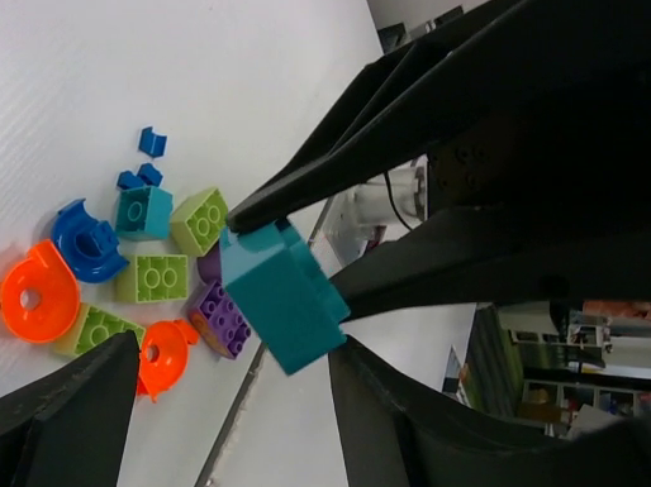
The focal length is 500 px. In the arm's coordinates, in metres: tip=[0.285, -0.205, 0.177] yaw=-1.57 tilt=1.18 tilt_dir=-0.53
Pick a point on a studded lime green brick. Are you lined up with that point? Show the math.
Studded lime green brick: at (199, 219)
Going straight down, the gripper lands at: (230, 344)
Offset right in the image ≈ 0.146 m, after correcting for the viewing angle (in raw pixels, the point is left of the landing spot)
Offset up in the image ≈ 0.077 m
Image right, in the arm's axes = (cos(yaw), sin(yaw)) = (cos(-1.57), sin(-1.57)) = (0.001, -1.000)
Image up, in the arm's axes = (-sin(yaw), cos(yaw)) = (1.000, 0.001)
Move = offset right × image right + offset up × image up = 0.146 × (0.001, -1.000) + 0.077 × (1.000, 0.001) = (0.077, -0.146) m
Target = tip + move = (0.285, -0.205) + (0.077, -0.146) = (0.362, -0.351) m
Distance to move = √(0.077² + (-0.146)²) = 0.165 m
Lined up (within 0.02 m)? 0.165 ≥ 0.02, so no
